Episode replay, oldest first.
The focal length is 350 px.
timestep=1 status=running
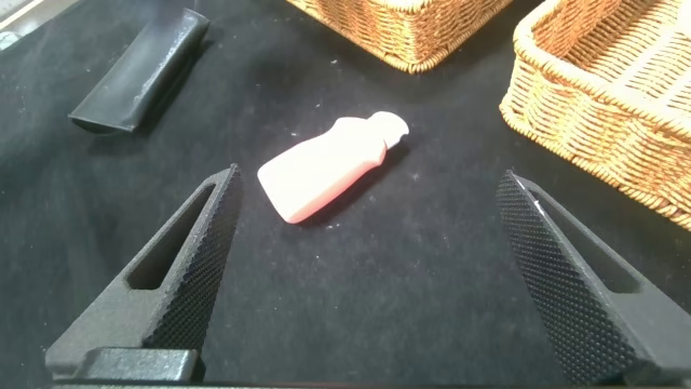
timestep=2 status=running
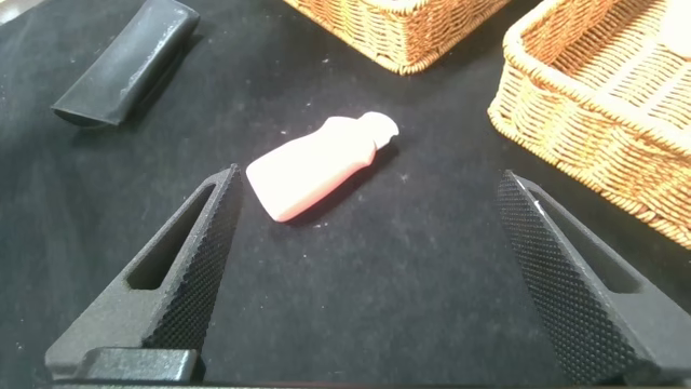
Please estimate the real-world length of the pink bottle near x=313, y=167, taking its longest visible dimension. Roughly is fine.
12 centimetres.
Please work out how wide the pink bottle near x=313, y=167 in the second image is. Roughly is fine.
5 centimetres.
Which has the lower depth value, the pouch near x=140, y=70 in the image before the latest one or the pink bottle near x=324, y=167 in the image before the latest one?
The pink bottle.
